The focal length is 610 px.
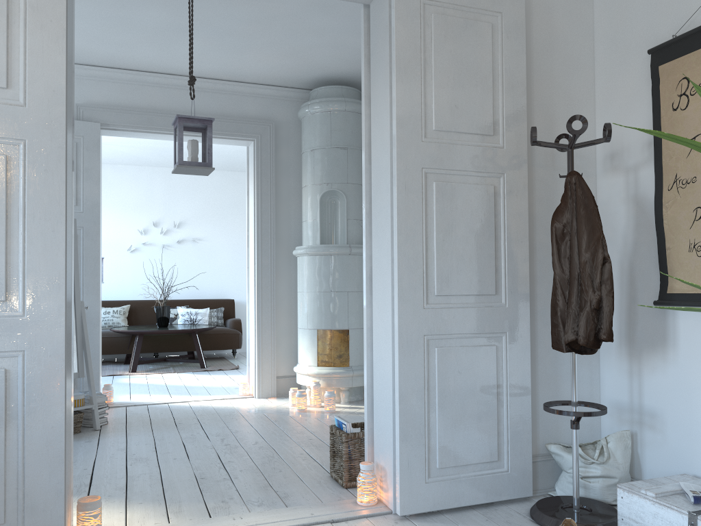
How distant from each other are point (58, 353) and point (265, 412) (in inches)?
111

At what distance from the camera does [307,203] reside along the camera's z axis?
5.30m

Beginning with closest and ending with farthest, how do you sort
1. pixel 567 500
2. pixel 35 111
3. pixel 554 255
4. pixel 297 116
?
pixel 35 111 < pixel 554 255 < pixel 567 500 < pixel 297 116

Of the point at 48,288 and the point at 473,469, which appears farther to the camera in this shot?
the point at 473,469

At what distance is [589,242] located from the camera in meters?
2.43

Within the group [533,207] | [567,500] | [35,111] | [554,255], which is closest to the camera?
[35,111]

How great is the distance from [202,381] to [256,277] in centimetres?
168

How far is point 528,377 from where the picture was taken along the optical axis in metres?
2.77

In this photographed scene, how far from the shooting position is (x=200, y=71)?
512 centimetres

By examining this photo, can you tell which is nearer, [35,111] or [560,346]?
[35,111]

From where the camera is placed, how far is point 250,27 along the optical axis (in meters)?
4.27

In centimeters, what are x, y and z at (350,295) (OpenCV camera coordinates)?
(0, 18, 512)

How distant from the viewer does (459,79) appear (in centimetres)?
268

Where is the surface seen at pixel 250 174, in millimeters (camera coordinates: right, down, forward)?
(-921, -923, 5613)

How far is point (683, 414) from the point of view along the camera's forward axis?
8.42 ft

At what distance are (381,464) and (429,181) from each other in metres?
1.28

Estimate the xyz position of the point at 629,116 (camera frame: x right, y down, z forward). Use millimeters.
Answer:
(1307, -737, 2843)

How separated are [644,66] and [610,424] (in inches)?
66.3

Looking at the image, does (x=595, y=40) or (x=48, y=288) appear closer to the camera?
(x=48, y=288)

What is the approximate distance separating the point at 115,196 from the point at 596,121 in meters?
7.42

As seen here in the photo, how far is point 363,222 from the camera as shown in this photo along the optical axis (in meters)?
2.91

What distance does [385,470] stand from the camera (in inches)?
106

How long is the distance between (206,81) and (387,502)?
13.1 ft
